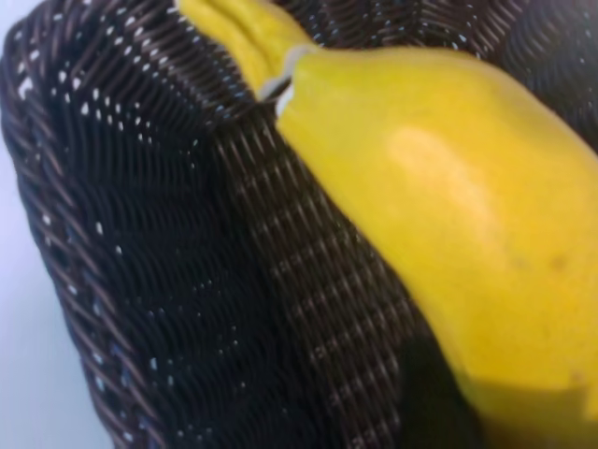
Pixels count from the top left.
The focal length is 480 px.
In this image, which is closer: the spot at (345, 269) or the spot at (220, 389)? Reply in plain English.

The spot at (220, 389) sits closer.

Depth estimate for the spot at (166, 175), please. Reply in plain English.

Looks like 23.2 cm.

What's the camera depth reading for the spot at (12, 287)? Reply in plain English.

About 24.7 cm.

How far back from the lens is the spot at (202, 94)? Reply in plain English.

Roughly 24.4 cm.

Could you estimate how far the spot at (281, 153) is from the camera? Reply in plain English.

24.3 cm, roughly.

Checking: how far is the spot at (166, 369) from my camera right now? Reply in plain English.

Approximately 17.1 cm.

